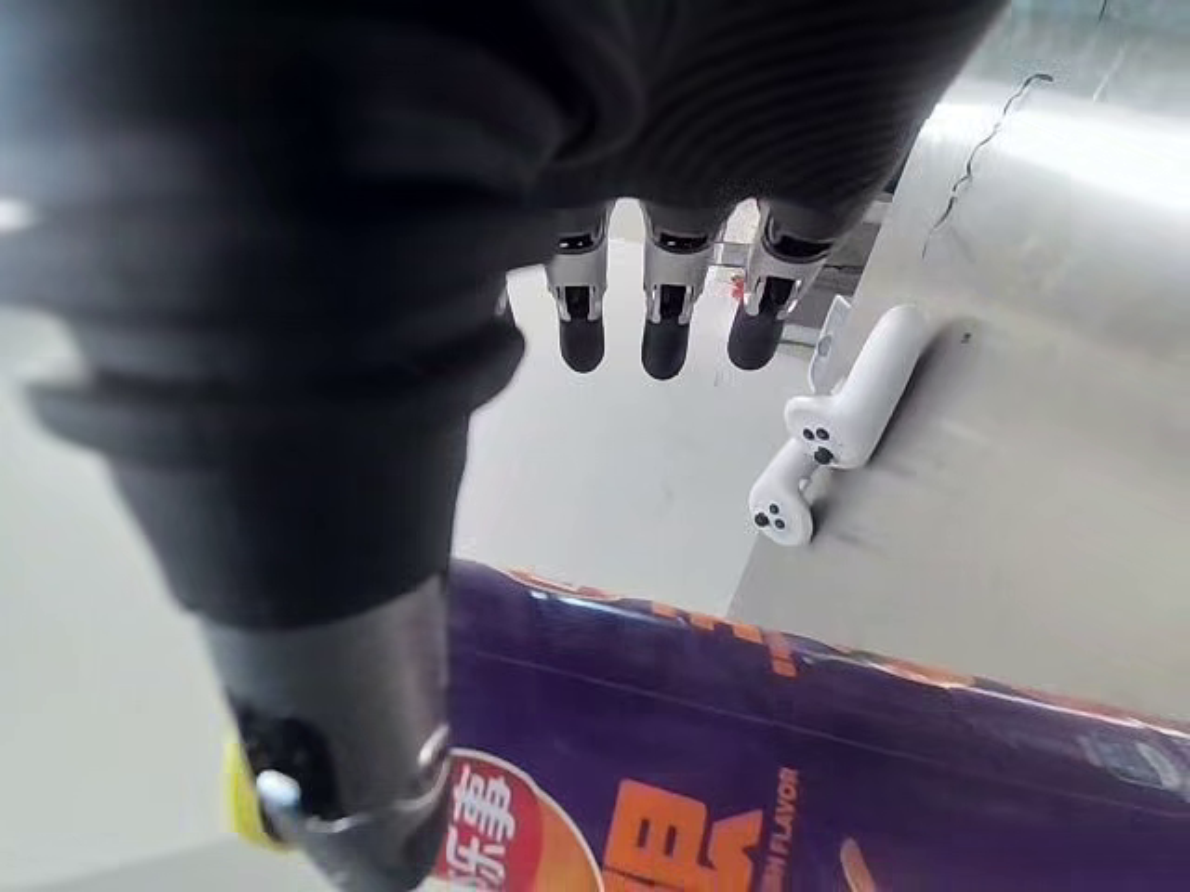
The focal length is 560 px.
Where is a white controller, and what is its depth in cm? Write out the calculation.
Position in the image: (837, 428)
Edge pixels: (806, 451), (927, 341)
Size in the image = sqrt((927 - 806)^2 + (451 - 341)^2) = 164 px
Physical size ≈ 12.5 cm
Distance = focal length * physical size / size in the image = 560 * 12.5 / 164 = 42.7 cm
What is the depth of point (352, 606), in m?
0.065
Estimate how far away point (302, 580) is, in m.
0.062
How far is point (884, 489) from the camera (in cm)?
44.5
